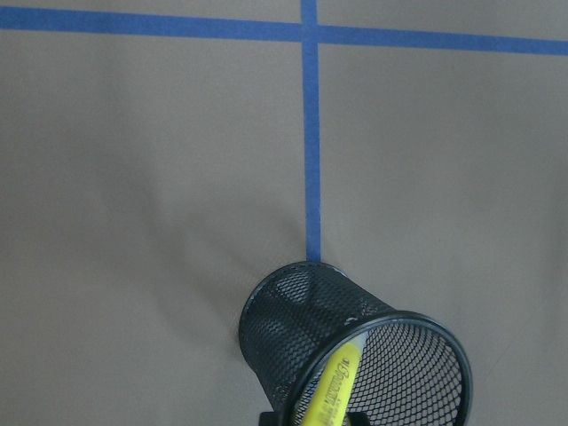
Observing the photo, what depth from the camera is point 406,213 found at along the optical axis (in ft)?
0.90

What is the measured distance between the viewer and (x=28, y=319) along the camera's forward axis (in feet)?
0.69

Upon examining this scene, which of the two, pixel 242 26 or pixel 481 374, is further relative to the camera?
pixel 481 374

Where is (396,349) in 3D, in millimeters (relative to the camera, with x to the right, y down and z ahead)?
(63, 76, 232)

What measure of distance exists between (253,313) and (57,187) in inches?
4.88

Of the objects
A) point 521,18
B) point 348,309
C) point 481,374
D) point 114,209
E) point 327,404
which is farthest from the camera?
point 481,374

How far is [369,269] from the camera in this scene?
27.3 cm

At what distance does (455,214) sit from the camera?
289mm

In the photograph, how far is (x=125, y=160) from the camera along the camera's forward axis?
0.21m

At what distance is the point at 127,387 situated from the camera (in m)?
0.23

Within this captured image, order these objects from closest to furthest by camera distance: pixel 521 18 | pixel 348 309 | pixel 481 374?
pixel 348 309
pixel 521 18
pixel 481 374

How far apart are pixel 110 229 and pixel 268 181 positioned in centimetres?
9.0

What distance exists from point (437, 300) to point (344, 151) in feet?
0.43

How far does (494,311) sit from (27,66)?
34.1 cm

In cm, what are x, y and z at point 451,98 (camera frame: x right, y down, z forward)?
(11.1, -7.7, 27.3)

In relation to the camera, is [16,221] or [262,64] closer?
[16,221]

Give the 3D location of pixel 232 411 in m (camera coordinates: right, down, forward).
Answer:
(-0.032, 0.123, 0.257)

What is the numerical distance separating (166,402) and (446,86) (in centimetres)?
26.4

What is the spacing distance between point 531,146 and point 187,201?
250 millimetres

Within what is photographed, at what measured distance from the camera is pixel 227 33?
22.1 cm

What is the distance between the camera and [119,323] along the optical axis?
0.23 m

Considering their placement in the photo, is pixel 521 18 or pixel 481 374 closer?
pixel 521 18

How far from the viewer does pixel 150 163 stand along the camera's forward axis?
0.22m
